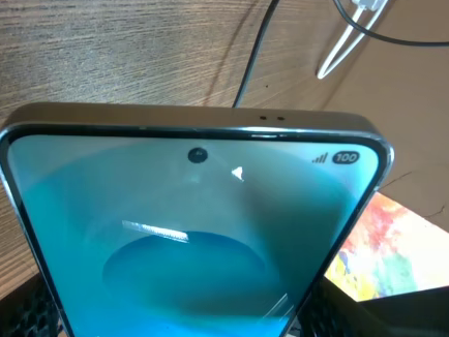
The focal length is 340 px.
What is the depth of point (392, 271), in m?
2.335
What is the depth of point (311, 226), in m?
0.071
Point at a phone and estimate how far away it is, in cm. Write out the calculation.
Pixel: (187, 206)
Edges: (22, 228), (344, 237)
Size in the image = √((344 - 22)² + (237 - 228)²) = 322 px
Physical size ≈ 6.8 cm
Distance = focal length × physical size / size in the image = 340 × 6.8 / 322 = 7.2 cm
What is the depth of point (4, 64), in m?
0.091
